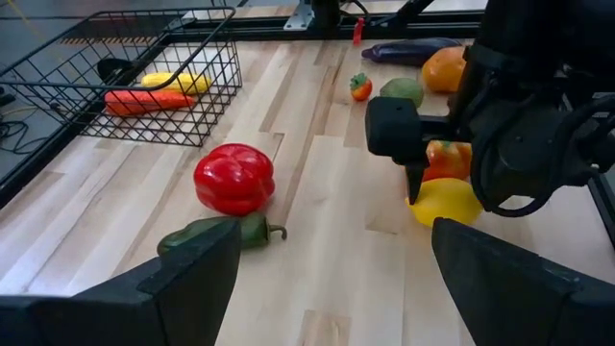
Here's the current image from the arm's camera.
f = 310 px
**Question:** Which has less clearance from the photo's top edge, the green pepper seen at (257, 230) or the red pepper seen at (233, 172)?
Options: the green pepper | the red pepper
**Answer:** the red pepper

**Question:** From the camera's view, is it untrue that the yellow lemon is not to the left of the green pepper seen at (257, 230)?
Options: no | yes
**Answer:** no

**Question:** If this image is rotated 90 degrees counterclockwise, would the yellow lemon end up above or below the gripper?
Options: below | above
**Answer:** above

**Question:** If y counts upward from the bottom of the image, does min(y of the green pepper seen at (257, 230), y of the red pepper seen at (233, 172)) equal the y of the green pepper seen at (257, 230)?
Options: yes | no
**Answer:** yes

